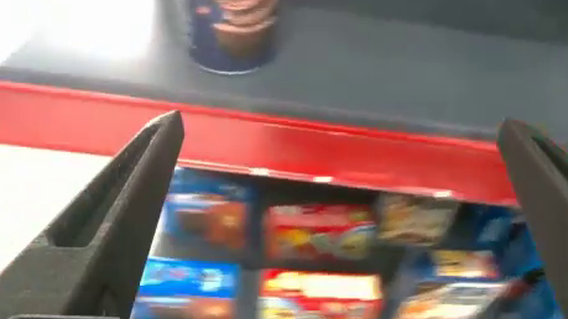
Q1. The point at <446, 140> or the point at <509, 304>: which one is nearer the camera?
A1. The point at <446, 140>.

Q2. What is the distance between the camera and the point at <340, 78>?
A2. ~27.5 cm.

Q3. Kindly provide the distance between the point at <340, 78> and the point at <194, 236>.
A3. ~41.2 cm.

Q4. By what amount is the point at <311, 214> deeper than the point at <339, 66>?
A4. ~28.8 cm.

Q5. How much distance lies between the point at <446, 140> and the point at <339, 66>, point to point?
A5. ~9.0 cm.

